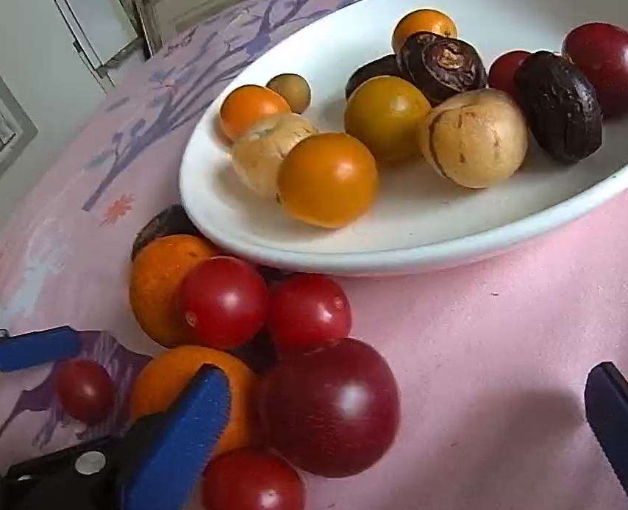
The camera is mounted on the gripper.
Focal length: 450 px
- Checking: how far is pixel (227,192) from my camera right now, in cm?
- ~21.2 cm
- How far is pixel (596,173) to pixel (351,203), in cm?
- ~8.9 cm
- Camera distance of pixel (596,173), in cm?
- ~13.5 cm
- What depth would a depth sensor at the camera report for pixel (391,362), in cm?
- ~14.3 cm
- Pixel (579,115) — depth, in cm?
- ~12.7 cm
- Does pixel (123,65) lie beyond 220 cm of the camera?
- no
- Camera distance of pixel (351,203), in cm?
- ~16.2 cm
